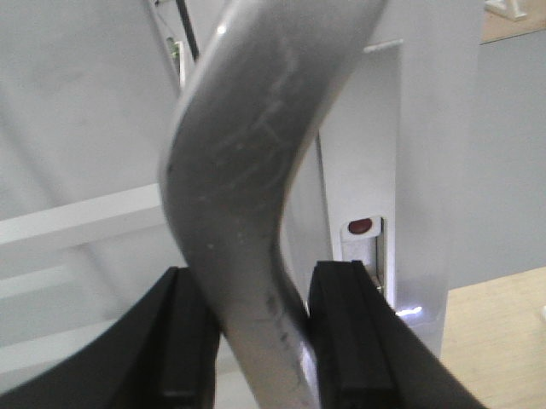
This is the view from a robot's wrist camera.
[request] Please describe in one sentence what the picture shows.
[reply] Two black gripper fingers are positioned around a curved, smooth grey object in front of white panels, with a light tan surface visible at the right.
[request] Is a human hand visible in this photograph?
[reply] No, none is visible.
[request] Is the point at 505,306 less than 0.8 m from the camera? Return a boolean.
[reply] False
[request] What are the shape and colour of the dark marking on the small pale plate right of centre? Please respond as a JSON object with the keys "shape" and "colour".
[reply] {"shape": "oval", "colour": "dark red"}
